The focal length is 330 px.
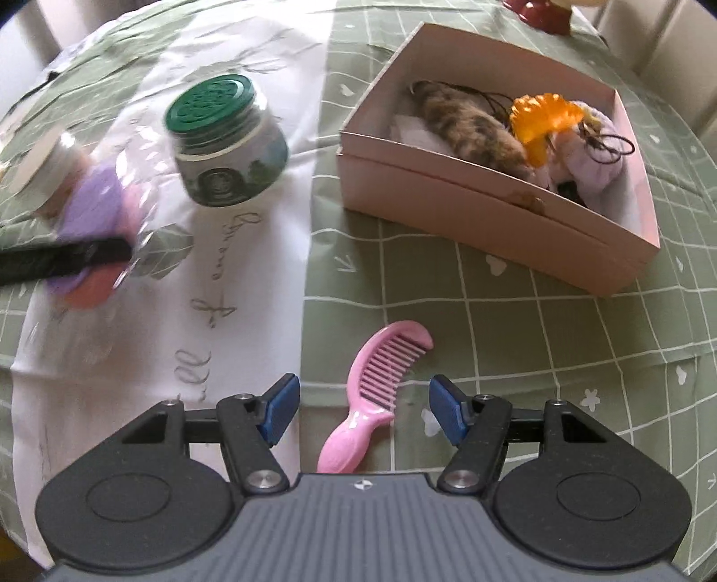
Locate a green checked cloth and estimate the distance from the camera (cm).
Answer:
(537, 358), 17.8 cm

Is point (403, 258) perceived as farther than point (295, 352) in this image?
Yes

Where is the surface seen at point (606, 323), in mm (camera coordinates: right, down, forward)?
(165, 13, 182)

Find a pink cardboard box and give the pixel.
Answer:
(471,210)

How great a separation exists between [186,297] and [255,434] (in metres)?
0.162

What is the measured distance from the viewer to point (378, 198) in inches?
7.81

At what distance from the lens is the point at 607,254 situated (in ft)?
0.504

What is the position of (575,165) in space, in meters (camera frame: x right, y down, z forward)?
(0.155, -0.100, 0.191)

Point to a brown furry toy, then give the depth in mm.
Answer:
(471, 125), 200 mm

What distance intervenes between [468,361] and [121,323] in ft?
0.774

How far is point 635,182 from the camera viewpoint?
0.161m

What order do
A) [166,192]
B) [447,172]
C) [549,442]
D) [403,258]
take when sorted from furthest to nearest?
[166,192] > [403,258] > [447,172] > [549,442]

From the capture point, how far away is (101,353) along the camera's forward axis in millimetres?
189

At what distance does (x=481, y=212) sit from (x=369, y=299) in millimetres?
82

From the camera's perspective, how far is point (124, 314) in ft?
0.656

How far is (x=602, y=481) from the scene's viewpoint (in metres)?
0.046

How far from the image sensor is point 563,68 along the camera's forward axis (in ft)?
0.667

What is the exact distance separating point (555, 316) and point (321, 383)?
14.8cm

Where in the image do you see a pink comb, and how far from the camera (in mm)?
[374,394], 175 mm

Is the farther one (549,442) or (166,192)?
(166,192)

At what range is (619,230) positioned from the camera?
0.444ft
